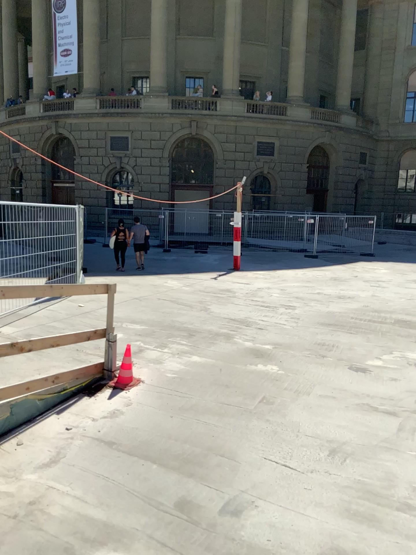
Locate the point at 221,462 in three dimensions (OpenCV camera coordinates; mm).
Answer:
(101, 1557, 3855)

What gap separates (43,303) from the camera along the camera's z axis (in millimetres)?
4449

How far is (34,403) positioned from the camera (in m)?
4.57

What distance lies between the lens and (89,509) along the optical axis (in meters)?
3.28

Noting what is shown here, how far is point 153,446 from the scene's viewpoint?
407 centimetres

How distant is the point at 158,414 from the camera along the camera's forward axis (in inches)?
183

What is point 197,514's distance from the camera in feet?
10.6

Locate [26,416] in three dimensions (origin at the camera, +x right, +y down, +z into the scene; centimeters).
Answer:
(-178, 137, 448)

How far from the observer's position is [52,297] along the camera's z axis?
4539mm

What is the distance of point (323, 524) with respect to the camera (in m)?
3.15

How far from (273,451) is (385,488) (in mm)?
939

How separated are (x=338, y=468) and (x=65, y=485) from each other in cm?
219

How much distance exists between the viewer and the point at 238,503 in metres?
3.35

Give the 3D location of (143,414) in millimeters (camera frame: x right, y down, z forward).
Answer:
(-666, 1397, 4652)
